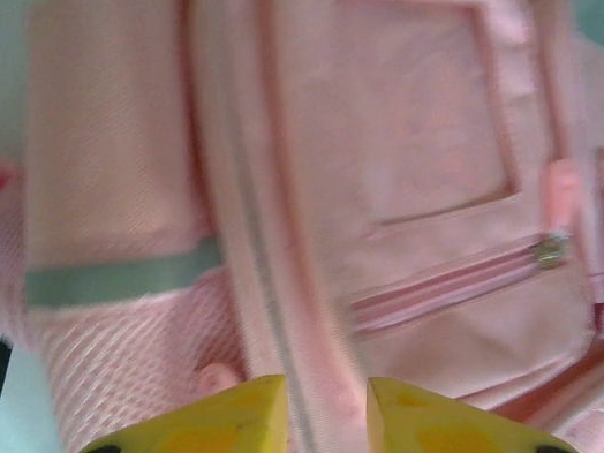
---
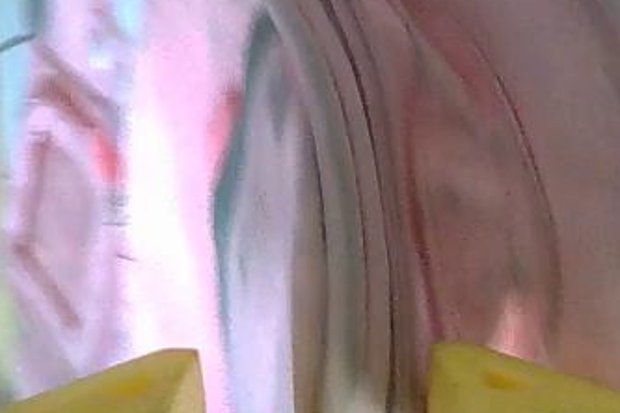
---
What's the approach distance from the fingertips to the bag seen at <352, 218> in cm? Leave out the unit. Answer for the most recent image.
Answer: 1.5
